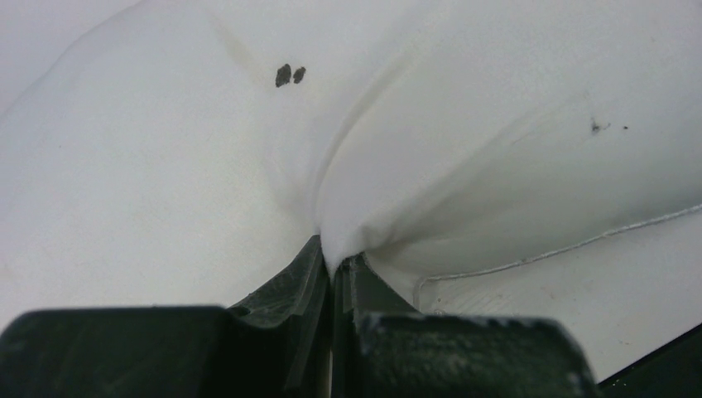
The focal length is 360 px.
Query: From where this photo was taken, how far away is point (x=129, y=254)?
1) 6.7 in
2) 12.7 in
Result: 2) 12.7 in
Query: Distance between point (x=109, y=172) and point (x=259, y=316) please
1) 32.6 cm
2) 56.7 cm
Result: 1) 32.6 cm
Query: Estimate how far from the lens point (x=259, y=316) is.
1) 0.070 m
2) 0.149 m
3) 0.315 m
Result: 1) 0.070 m
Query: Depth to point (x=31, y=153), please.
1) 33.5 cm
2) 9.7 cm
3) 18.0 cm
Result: 1) 33.5 cm
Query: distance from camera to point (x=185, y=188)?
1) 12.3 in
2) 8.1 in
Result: 1) 12.3 in
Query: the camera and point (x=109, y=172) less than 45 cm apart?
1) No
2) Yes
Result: 2) Yes
